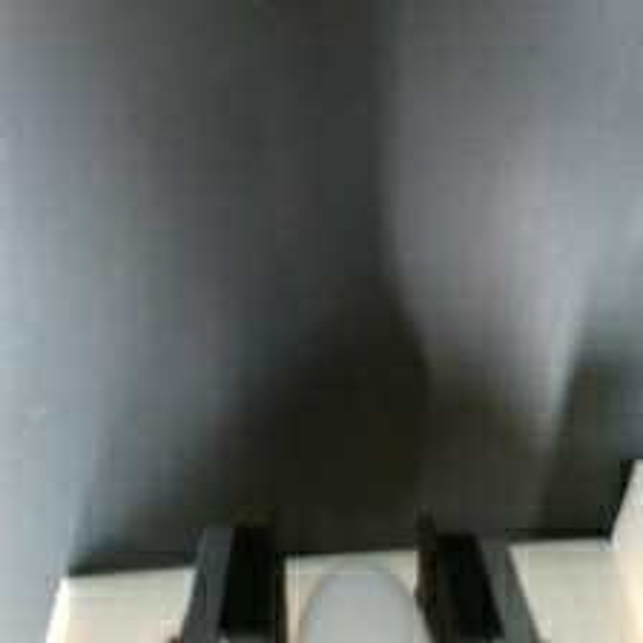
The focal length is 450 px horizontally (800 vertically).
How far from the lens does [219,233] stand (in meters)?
0.071

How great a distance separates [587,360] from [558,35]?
1.49 inches

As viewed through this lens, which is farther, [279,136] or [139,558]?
[139,558]

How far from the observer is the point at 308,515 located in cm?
9.5

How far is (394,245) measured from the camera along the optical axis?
74 millimetres

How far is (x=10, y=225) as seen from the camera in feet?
0.225

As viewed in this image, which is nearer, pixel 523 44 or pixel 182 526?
pixel 523 44

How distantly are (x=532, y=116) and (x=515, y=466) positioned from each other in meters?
0.044

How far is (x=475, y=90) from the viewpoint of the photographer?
6.6cm

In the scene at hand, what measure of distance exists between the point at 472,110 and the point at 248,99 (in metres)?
0.033

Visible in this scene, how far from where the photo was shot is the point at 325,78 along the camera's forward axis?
6.4cm

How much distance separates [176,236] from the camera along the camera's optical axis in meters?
0.071

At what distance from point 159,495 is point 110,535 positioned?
0.013 metres

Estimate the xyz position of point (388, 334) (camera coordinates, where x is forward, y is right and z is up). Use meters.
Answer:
(0.080, 0.011, -0.002)

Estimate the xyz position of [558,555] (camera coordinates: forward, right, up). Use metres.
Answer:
(0.101, 0.052, -0.030)

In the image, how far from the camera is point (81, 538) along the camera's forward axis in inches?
3.68

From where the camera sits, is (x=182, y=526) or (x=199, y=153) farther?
(x=182, y=526)

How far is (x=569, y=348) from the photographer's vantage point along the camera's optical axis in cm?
8.4

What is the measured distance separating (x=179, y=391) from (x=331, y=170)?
0.119ft

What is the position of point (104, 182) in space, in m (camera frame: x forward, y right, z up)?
(0.067, -0.033, 0.011)
